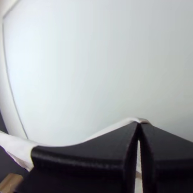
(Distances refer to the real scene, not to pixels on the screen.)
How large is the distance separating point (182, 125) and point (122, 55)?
327mm

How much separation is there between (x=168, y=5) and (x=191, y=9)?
75 mm

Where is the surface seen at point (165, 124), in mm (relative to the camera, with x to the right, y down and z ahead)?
(238, 103, 506)

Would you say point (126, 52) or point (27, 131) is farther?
point (27, 131)

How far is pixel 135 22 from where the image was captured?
0.461 metres

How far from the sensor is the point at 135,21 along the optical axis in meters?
0.459

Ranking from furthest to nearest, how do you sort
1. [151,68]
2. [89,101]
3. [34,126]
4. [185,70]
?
[34,126] > [89,101] > [151,68] > [185,70]

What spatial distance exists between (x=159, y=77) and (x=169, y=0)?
257mm

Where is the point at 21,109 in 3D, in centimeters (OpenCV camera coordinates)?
(-57.0, 10.7, 107.3)

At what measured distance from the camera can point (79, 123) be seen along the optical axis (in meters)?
0.735

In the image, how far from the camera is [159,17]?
0.411 m

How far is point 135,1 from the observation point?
1.429ft

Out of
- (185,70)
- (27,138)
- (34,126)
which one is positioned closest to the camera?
(185,70)

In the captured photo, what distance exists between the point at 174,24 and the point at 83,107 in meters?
0.498

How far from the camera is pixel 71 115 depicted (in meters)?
0.753

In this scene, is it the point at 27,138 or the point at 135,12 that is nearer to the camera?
the point at 135,12

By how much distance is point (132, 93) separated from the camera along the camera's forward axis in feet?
1.774

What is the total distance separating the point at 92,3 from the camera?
1.733ft

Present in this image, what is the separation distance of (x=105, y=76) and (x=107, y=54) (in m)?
0.083

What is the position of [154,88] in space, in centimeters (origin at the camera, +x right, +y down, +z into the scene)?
(19.3, -2.5, 49.0)

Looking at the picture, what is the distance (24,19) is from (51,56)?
377mm

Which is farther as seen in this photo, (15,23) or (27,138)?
(27,138)

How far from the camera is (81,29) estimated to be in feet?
1.921
